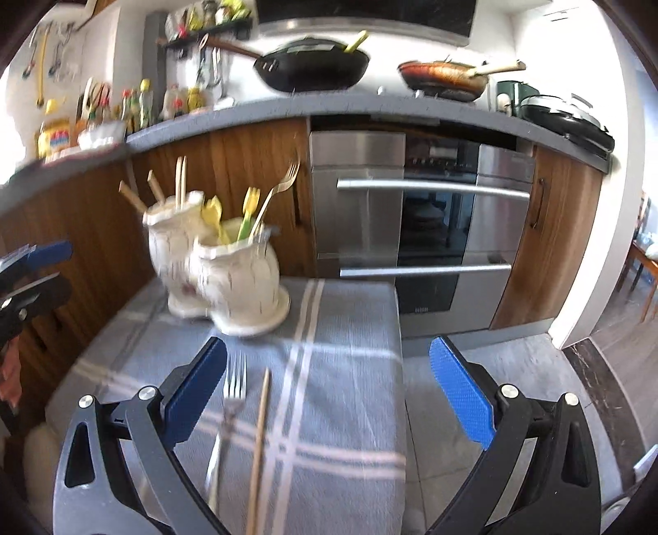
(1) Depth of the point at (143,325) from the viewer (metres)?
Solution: I'd estimate 0.294 metres.
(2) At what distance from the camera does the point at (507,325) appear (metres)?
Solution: The point at (507,325) sits about 0.748 metres away.
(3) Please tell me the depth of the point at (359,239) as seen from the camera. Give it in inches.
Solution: Its depth is about 23.0 inches.
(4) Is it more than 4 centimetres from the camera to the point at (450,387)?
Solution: Yes
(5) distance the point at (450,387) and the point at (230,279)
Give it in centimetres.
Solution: Just about 20.7 centimetres.
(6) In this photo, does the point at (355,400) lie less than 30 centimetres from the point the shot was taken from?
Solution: Yes
